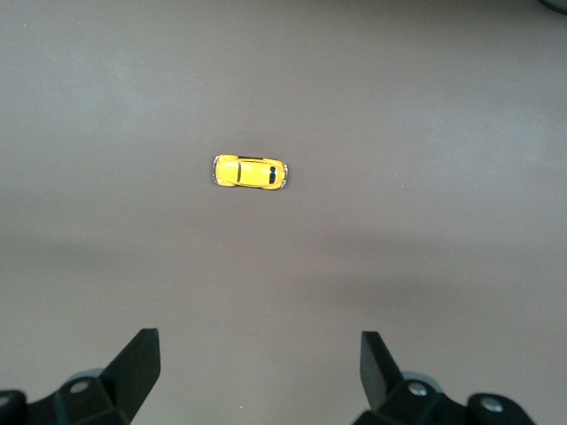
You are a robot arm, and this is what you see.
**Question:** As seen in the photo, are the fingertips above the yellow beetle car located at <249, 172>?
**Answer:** no

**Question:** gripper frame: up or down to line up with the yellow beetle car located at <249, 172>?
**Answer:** up

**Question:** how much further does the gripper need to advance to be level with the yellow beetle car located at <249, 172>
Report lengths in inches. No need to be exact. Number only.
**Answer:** 14

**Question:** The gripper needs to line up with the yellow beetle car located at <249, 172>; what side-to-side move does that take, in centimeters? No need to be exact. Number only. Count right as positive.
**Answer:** -4

